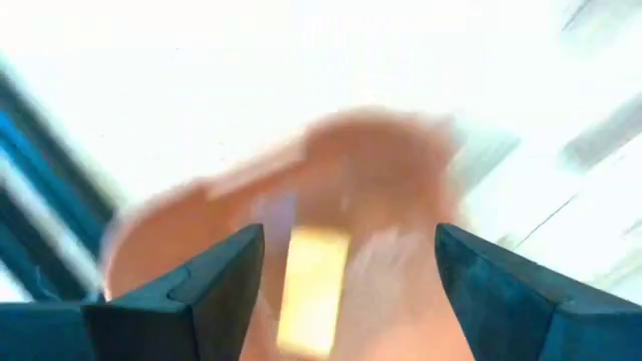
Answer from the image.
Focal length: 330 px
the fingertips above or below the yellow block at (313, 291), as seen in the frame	above
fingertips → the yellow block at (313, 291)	7 cm
